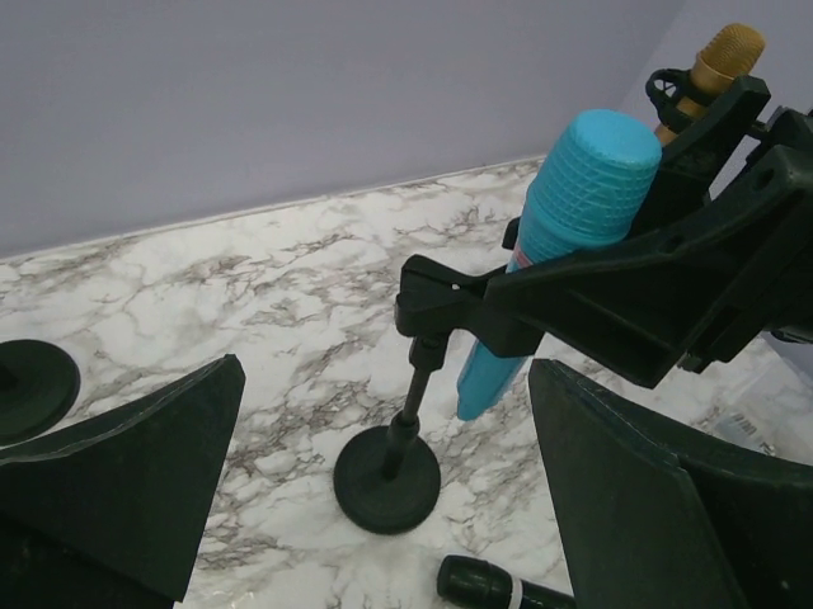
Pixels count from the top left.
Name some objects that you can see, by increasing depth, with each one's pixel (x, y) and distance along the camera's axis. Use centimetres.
1. black microphone stand: [710, 261]; 17.1 cm
2. black microphone stand: [40, 381]; 48.3 cm
3. clear plastic bag: [772, 415]; 67.0 cm

